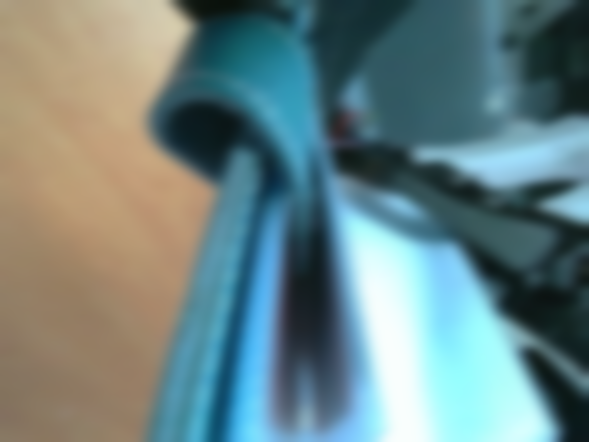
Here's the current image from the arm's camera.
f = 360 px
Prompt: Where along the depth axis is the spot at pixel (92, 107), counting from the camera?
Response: 349mm

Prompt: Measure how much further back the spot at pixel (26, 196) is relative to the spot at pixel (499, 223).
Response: 201mm

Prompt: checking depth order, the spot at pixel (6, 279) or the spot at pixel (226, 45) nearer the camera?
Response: The spot at pixel (226, 45)

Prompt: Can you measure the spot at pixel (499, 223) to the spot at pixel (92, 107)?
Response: 366mm

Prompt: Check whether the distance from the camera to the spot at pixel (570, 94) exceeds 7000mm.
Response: No

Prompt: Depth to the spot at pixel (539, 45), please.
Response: 2432mm

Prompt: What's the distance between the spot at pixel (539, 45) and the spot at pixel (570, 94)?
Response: 775mm

